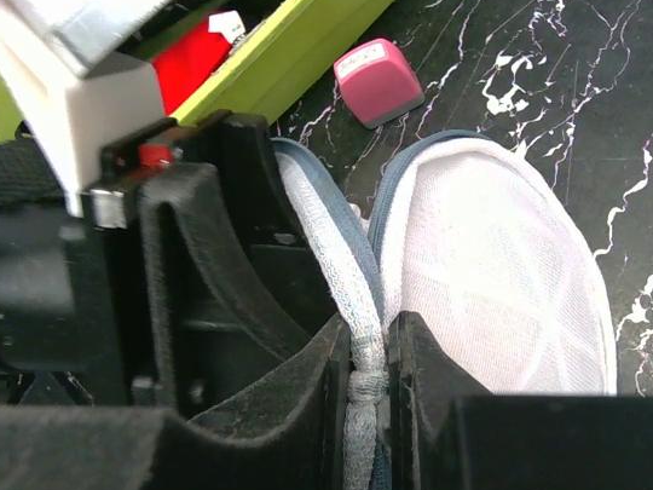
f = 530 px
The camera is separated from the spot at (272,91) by 34.3 centimeters.
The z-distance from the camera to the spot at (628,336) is 24.1 centimeters.
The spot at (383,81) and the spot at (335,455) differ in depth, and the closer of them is the spot at (335,455).
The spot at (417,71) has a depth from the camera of 34.0 centimeters.
